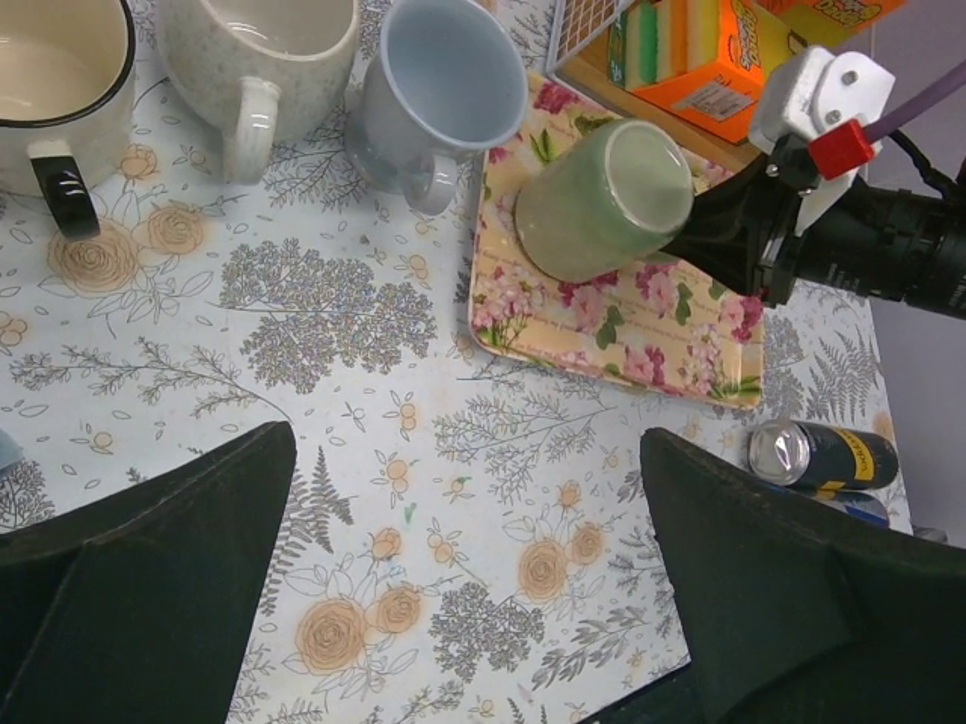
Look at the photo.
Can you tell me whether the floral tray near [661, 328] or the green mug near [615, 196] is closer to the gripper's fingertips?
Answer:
the green mug
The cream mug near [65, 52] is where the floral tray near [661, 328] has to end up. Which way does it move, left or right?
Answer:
left
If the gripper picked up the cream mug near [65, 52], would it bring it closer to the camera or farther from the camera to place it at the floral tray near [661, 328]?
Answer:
farther
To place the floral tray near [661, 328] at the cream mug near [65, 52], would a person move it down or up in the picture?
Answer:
up
